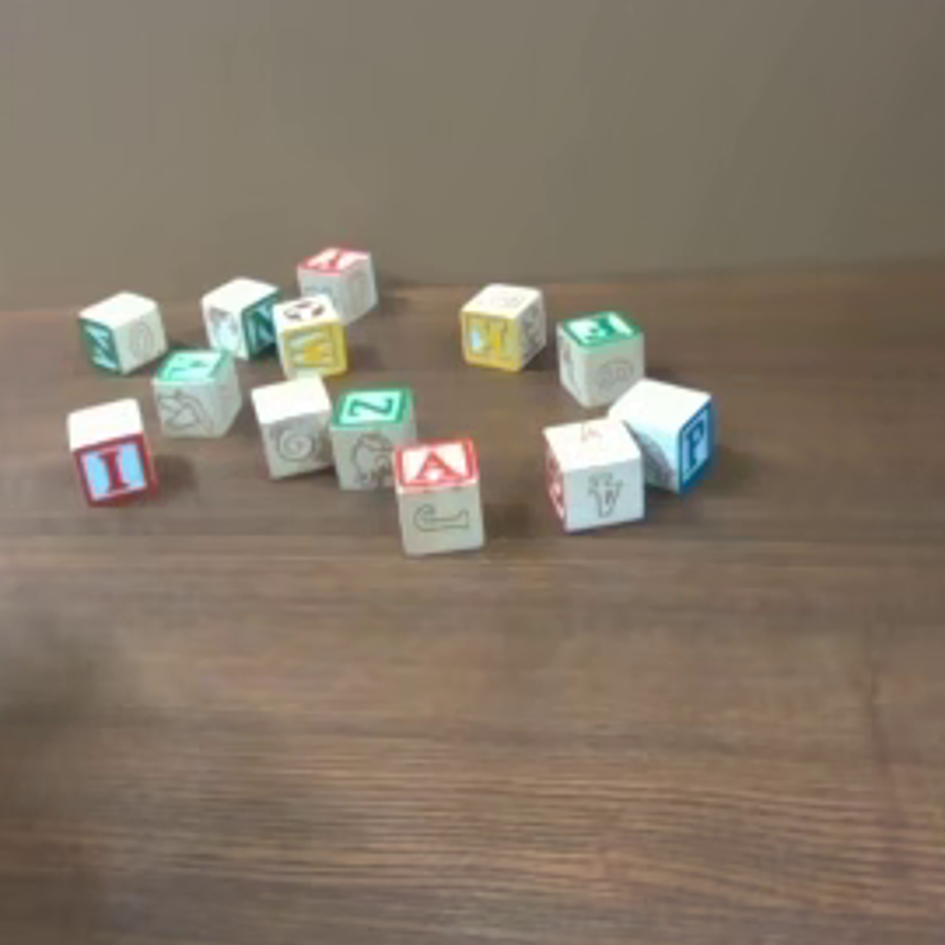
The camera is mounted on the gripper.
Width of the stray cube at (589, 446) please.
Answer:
approximately 3.4 cm
